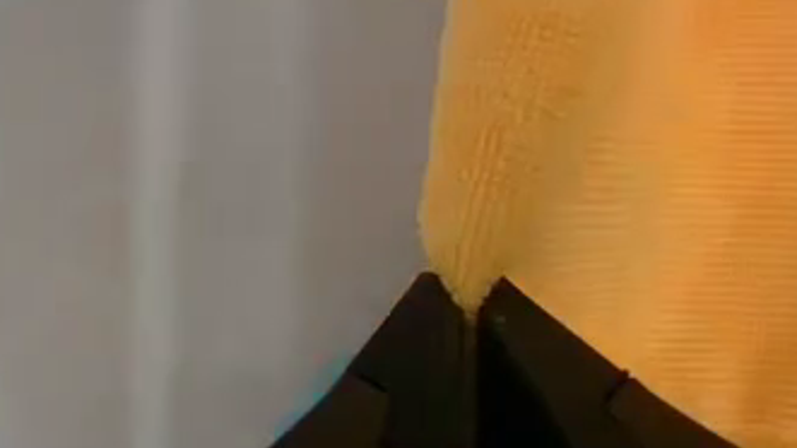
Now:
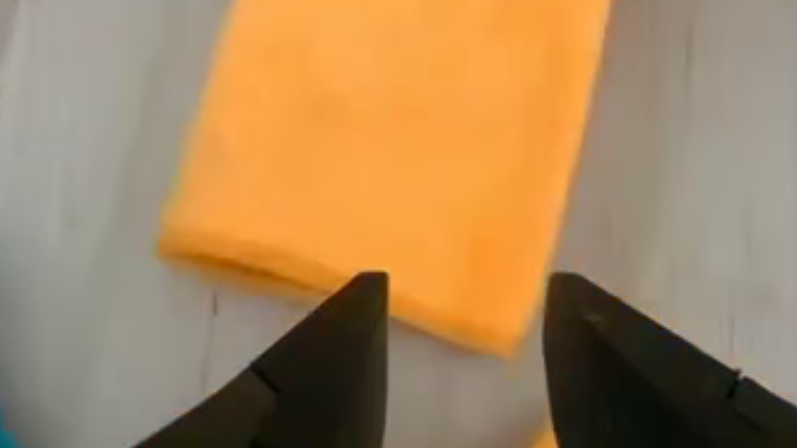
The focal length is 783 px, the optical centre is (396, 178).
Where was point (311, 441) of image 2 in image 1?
on the gripper
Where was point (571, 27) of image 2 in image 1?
out of view
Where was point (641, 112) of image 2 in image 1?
out of view
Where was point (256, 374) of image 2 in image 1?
on the gripper
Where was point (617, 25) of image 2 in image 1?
out of view
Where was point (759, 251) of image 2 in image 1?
out of view
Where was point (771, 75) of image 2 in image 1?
out of view
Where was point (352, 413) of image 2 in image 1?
on the gripper
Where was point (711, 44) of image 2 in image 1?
out of view
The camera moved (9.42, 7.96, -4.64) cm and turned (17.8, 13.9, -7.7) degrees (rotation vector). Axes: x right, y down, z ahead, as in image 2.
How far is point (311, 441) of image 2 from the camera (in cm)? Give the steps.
Same point in image 1: it moves with the camera, so can't triangulate
Depth by eye ≈ 6.1 cm
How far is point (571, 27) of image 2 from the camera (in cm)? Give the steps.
Same point in image 1: out of view, so can't triangulate
Depth by eye ≈ 22.1 cm
